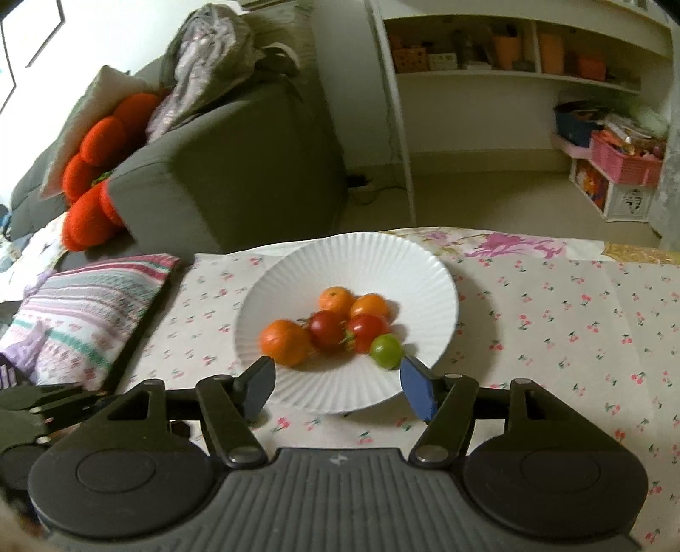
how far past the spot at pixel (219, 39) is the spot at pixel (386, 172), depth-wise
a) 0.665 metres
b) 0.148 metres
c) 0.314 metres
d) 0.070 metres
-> a
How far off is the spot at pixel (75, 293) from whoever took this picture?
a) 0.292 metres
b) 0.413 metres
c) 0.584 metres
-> b
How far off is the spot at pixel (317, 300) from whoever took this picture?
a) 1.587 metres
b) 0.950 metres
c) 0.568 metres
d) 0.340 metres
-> d
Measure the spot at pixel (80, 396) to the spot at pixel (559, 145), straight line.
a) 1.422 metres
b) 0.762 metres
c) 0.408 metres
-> a
